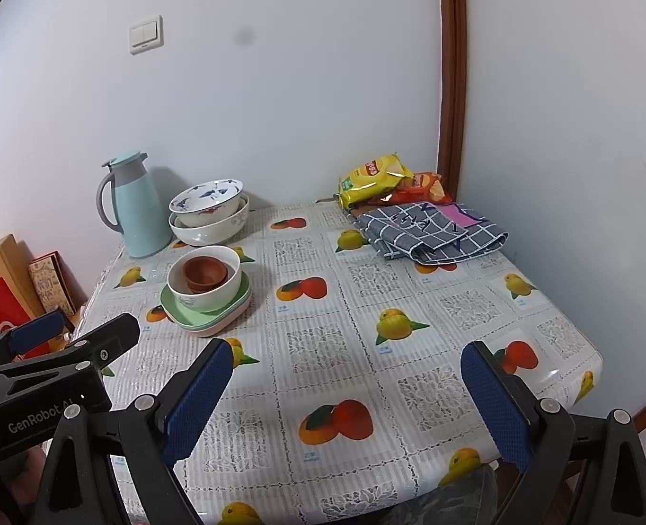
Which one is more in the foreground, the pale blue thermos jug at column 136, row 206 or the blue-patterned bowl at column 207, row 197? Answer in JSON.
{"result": "pale blue thermos jug"}
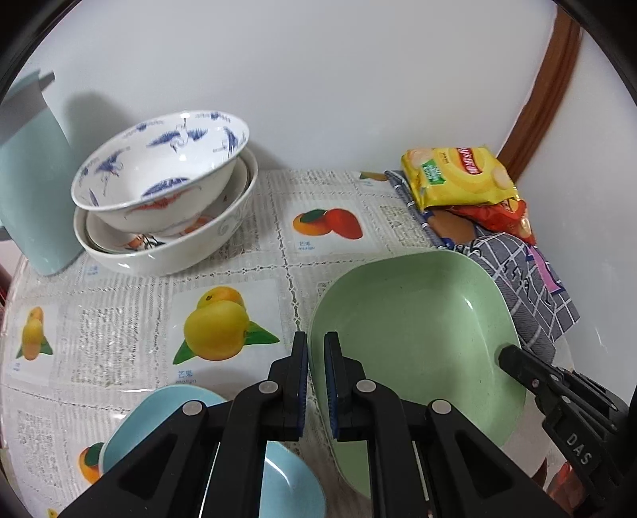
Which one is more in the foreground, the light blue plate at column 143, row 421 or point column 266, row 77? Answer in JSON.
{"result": "light blue plate at column 143, row 421"}
